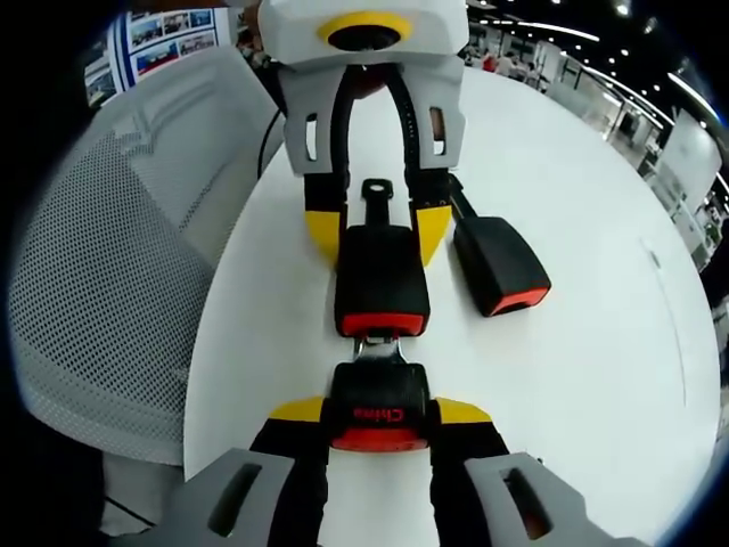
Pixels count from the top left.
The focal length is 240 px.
For the point at column 473, row 335 versus the point at column 304, row 237, the deeper object is the point at column 304, row 237.
The estimated depth of the point at column 485, row 318 from the camera is 15.5 centimetres.
The 3D distance between the point at column 500, row 226 and the point at column 550, row 427 comes to 15.8 centimetres.
Relative to the camera, the point at column 500, row 226 sits at a depth of 16.5 centimetres.
In the depth comparison of the point at column 418, row 435 and the point at column 512, row 410, the closer one is the point at column 418, row 435.
